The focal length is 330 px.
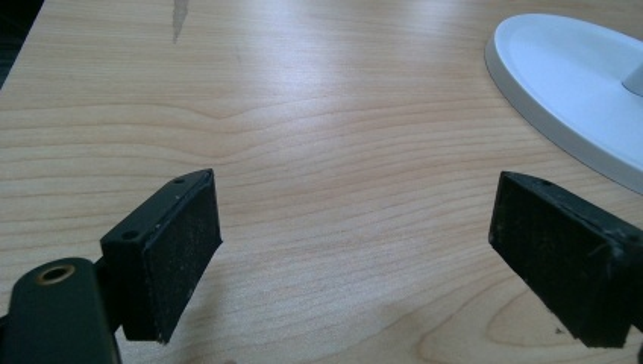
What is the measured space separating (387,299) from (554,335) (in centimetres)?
6.3

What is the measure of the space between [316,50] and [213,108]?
0.08 m

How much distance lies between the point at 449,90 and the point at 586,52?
145 millimetres

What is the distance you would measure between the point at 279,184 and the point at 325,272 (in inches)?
1.65

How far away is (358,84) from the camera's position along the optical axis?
19.3 centimetres

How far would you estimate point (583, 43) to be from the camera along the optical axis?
10.57 inches

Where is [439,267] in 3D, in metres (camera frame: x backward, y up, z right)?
(-0.127, -0.033, 0.045)

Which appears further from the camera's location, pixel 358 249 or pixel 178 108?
pixel 178 108

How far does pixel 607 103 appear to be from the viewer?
213 millimetres

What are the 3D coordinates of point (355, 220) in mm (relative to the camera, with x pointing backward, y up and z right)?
(-134, -16, 14)

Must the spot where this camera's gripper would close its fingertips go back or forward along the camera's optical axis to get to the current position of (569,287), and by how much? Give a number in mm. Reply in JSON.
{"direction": "back", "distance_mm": 45}

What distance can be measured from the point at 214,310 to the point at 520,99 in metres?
0.21

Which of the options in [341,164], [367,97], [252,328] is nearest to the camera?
[252,328]

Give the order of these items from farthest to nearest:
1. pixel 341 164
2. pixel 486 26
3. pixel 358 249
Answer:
pixel 486 26 → pixel 341 164 → pixel 358 249

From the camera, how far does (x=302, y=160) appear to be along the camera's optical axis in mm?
149

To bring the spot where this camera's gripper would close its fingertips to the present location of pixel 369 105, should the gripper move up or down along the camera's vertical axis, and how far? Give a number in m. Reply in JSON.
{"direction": "up", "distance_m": 0.044}

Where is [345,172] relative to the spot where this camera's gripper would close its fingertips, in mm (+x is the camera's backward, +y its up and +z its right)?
(-37, 6, 1)

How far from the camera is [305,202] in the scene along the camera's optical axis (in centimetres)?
13.5

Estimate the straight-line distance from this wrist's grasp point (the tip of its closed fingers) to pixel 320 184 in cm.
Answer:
3.3

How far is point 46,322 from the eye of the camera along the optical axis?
0.05m

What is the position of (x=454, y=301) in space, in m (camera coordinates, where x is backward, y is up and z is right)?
(-0.120, -0.044, 0.048)

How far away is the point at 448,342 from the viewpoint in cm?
11.0

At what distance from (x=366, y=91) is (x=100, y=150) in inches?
5.31

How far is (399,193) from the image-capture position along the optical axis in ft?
0.48

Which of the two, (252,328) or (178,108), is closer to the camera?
(252,328)

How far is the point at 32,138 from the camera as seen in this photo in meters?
0.13
